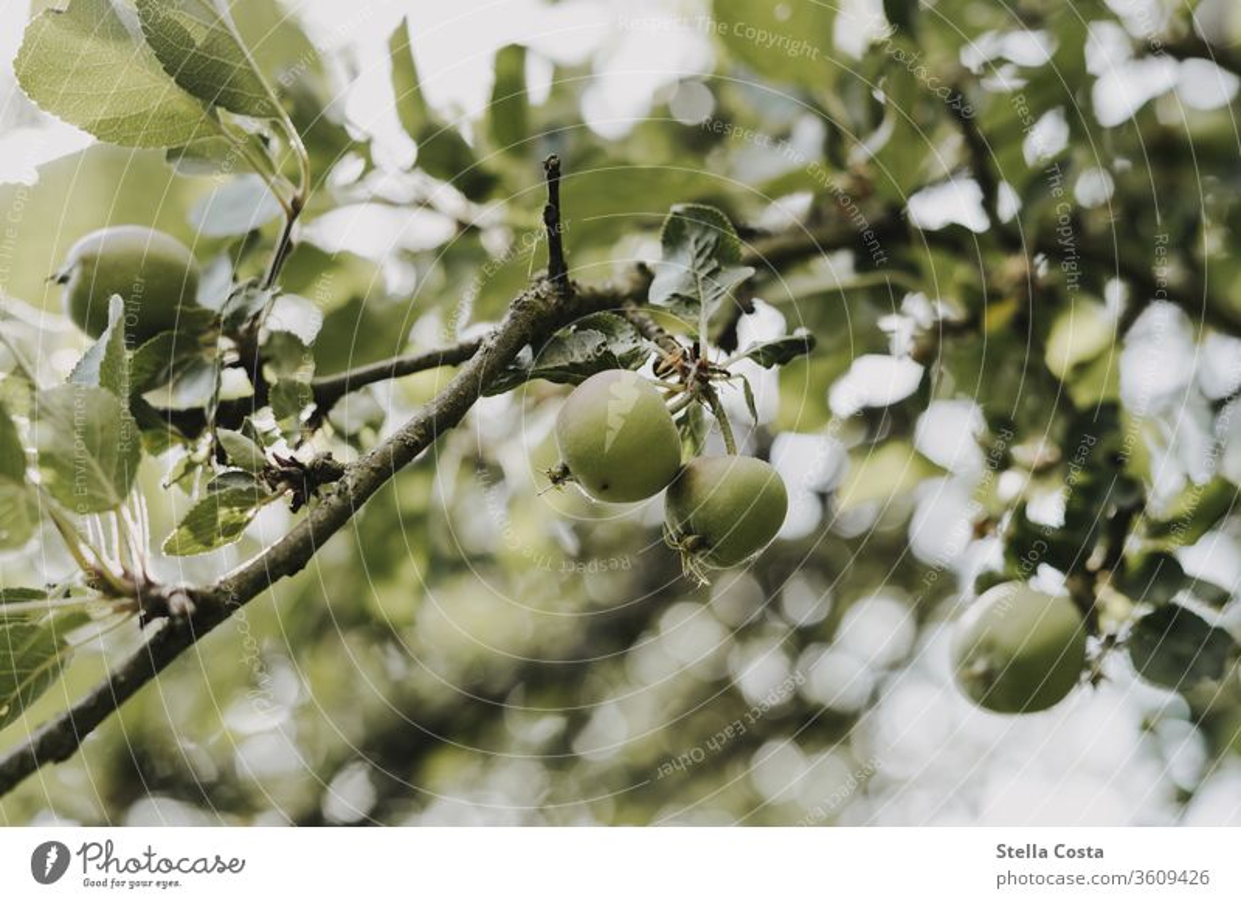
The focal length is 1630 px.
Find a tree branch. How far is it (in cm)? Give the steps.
Position in the image: (387, 373)
Opposite edges: (314, 394), (481, 343)
Apparent size = √((481 - 314)² + (394 - 343)²) = 175 px
True size ≈ 5.0 cm
Distance from the camera = focal length · true size / apparent size = 1630 · 5.0 / 175 = 46.6 cm
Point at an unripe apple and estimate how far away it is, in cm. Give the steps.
Position in the image: (129, 278)
Opposite edges: (58, 281), (197, 280)
Apparent size = √((197 - 58)² + (281 - 280)²) = 139 px
True size ≈ 3.9 cm
Distance from the camera = focal length · true size / apparent size = 1630 · 3.9 / 139 = 45.7 cm
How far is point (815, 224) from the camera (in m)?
0.581
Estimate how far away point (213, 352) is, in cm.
46.5
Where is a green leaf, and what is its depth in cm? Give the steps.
Position in the image: (430, 129)
Opposite edges: (388, 39), (473, 199)
Apparent size = √((473 - 388)² + (199 - 39)²) = 181 px
True size ≈ 6.4 cm
Distance from the camera = focal length · true size / apparent size = 1630 · 6.4 / 181 = 57.6 cm
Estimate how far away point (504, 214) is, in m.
0.598
